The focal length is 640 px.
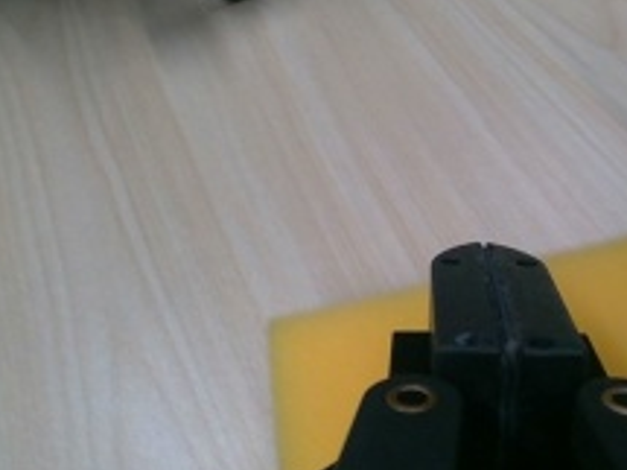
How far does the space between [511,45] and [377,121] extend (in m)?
0.051

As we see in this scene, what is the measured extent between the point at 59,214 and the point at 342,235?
93 mm

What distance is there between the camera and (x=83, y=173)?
220mm

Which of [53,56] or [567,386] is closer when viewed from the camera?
[567,386]

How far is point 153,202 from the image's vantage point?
0.206 meters

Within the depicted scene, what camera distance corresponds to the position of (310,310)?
170 millimetres

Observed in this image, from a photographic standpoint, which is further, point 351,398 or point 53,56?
point 53,56

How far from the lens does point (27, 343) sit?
19.1 cm

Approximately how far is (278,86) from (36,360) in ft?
0.360

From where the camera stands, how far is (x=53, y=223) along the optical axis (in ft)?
0.697

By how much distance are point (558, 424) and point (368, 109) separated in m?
0.144

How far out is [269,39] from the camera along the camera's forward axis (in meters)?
0.230

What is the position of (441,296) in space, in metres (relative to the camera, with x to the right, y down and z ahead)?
(0.018, 0.009, 0.087)

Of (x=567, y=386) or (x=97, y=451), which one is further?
(x=97, y=451)

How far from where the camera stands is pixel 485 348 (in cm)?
7.4

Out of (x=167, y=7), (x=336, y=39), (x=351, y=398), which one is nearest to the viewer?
(x=351, y=398)

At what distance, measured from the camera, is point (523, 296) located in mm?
85

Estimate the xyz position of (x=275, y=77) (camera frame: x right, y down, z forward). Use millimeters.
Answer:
(-12, -53, 219)

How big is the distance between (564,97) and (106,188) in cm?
14.5

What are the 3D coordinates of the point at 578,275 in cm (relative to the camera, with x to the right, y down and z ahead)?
(6.7, 1.0, 15.2)

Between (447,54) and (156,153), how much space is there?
0.100m

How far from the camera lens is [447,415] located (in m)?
0.066

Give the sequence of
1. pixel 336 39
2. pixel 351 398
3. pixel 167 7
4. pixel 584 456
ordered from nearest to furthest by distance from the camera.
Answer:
pixel 584 456 < pixel 351 398 < pixel 336 39 < pixel 167 7
